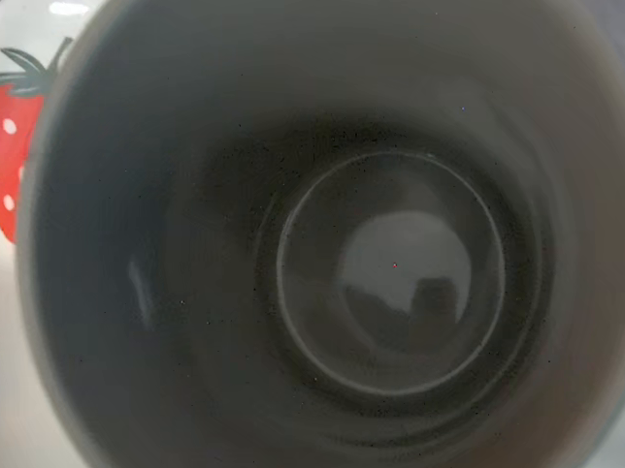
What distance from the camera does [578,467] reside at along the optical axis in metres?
0.070

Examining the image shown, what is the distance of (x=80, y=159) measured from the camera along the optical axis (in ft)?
0.305

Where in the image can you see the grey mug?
(343, 245)

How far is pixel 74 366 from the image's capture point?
0.088 metres

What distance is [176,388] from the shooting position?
0.107 m

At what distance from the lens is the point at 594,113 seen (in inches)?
3.10

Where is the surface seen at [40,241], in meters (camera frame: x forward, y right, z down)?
(0.088, -0.036, 0.001)

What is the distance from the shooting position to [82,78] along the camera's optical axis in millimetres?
88

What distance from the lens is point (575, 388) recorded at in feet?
0.259

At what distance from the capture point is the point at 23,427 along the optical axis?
0.208 meters
